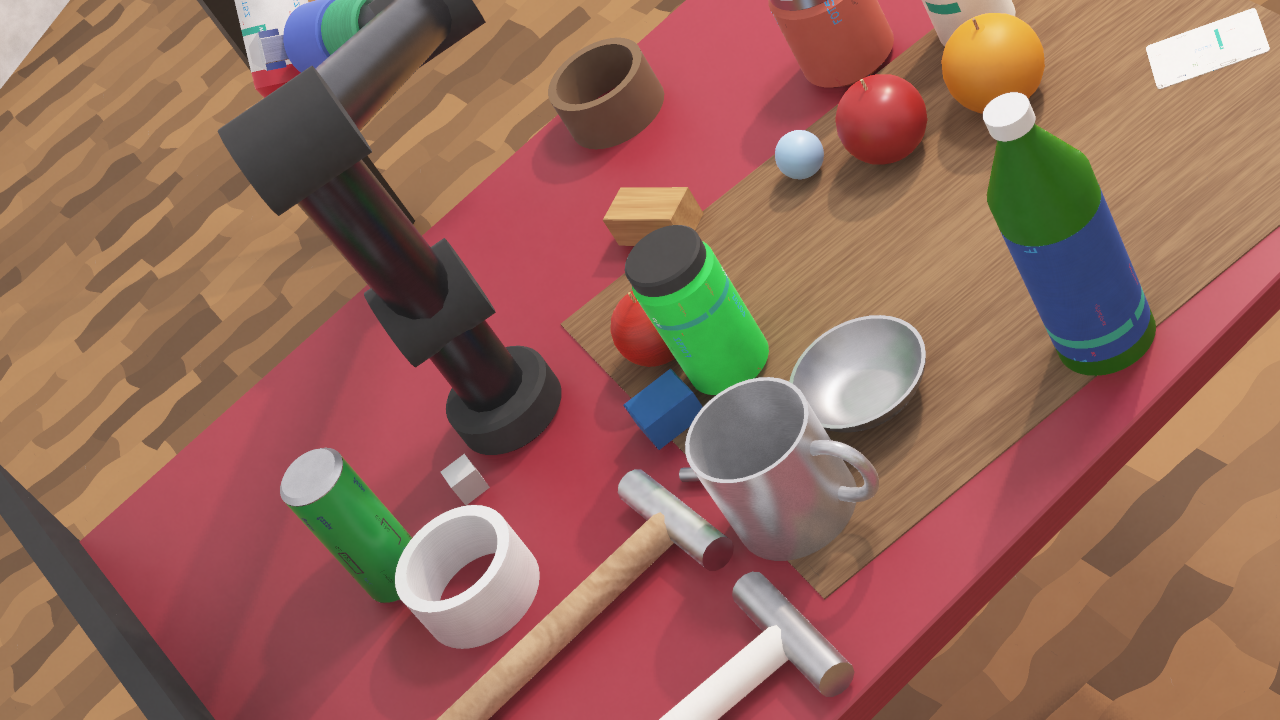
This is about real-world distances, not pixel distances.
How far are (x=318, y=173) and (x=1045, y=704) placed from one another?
3.322 ft

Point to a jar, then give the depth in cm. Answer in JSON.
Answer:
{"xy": [696, 309], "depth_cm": 149.5}

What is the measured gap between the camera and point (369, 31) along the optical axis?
1561mm

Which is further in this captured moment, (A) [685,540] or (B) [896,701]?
(B) [896,701]

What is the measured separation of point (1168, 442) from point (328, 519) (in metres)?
1.015

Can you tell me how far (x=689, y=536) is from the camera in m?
1.451

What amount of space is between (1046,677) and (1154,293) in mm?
694

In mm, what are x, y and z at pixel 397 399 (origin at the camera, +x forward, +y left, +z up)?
(1738, 204, -33)

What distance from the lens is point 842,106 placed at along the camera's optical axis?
1629mm

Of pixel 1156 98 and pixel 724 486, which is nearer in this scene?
pixel 724 486

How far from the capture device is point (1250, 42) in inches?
61.44

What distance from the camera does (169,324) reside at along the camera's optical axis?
313.2 cm

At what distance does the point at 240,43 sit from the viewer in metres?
2.753

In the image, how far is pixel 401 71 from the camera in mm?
1547

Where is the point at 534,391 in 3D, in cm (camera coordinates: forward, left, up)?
(161.3, 8.2, -2.5)

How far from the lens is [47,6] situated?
3994 mm

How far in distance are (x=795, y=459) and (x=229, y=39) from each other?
1616 mm

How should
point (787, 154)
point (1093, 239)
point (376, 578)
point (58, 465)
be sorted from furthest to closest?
point (58, 465)
point (787, 154)
point (376, 578)
point (1093, 239)
